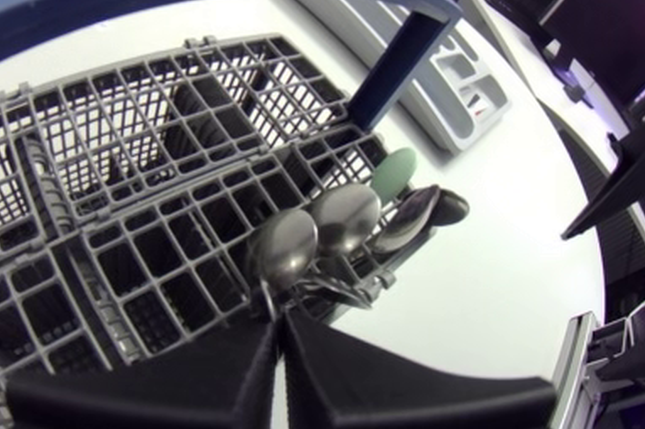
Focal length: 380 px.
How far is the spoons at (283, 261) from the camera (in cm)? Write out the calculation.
Actual span ≈ 1.9 cm
Opposite edges: (254, 241), (303, 275)
Span in pixels = √((303 − 254)² + (275 − 241)²) = 60 px
Depth = focal length × actual span / span in pixels = 380 × 1.9 / 60 = 12.0 cm
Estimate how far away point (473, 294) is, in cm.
35.1
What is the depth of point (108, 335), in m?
0.11
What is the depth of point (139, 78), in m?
0.16
